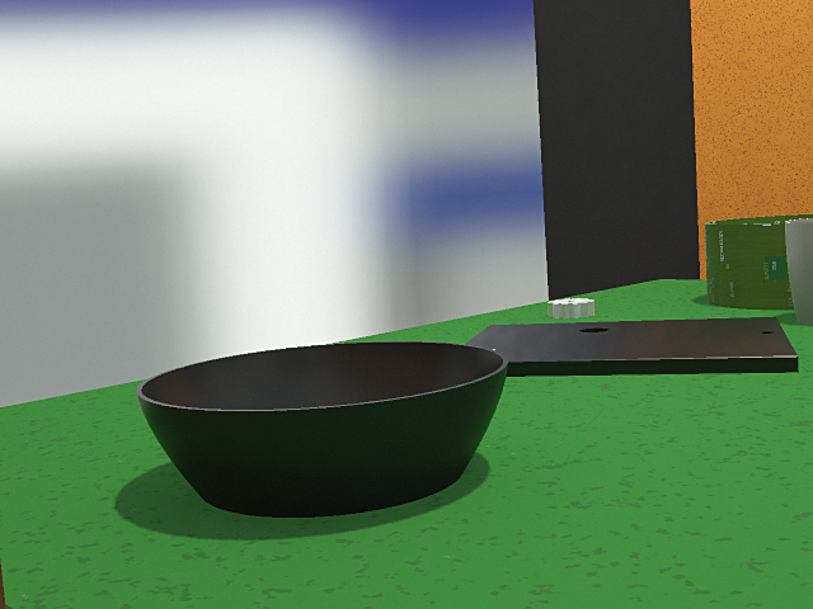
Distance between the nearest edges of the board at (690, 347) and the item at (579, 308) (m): 0.089
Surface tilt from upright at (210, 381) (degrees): 18
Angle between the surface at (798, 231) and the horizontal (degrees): 89
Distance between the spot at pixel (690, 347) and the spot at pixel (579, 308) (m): 0.234
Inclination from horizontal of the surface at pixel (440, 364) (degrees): 71
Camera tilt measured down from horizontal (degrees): 6
